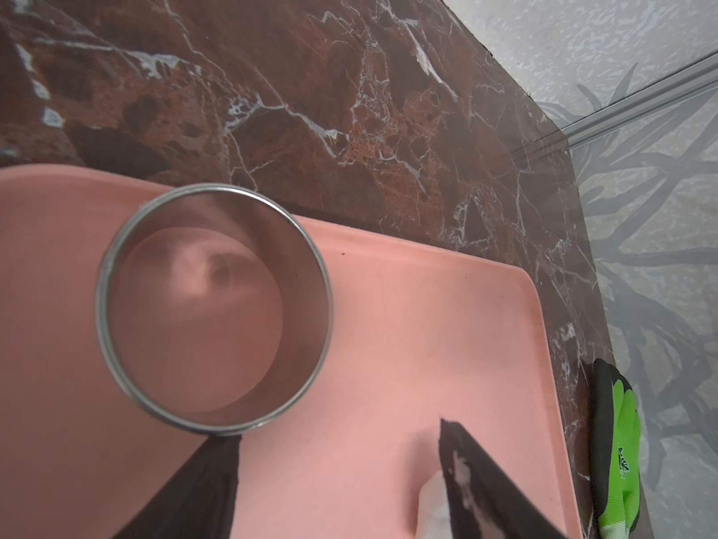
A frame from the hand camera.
distance from the surface at (117, 23) to the surface at (129, 131): 4 cm
the surface at (177, 228) z distance from camera: 11 cm
estimated 3D distance, the surface at (74, 240) to the surface at (229, 211): 5 cm
the surface at (74, 240) or the surface at (129, 131) nearer camera: the surface at (74, 240)
range to the surface at (229, 211): 11 cm
depth reading for the surface at (538, 332): 31 cm
